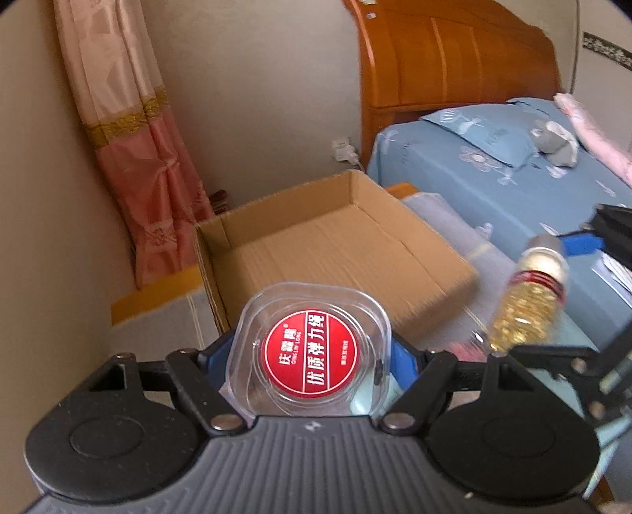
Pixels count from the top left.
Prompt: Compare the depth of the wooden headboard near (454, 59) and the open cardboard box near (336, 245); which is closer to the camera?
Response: the open cardboard box

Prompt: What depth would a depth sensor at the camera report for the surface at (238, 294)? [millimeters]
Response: around 351mm

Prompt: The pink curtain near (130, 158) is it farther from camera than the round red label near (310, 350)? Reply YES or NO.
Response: YES

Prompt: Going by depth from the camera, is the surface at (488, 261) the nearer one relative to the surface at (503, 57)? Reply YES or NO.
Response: YES

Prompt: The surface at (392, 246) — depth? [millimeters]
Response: around 385mm

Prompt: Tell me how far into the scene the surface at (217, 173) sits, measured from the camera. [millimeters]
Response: around 1040mm

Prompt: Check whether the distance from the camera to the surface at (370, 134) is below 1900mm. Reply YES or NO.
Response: YES

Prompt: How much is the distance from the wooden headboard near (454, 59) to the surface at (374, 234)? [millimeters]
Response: around 1101mm

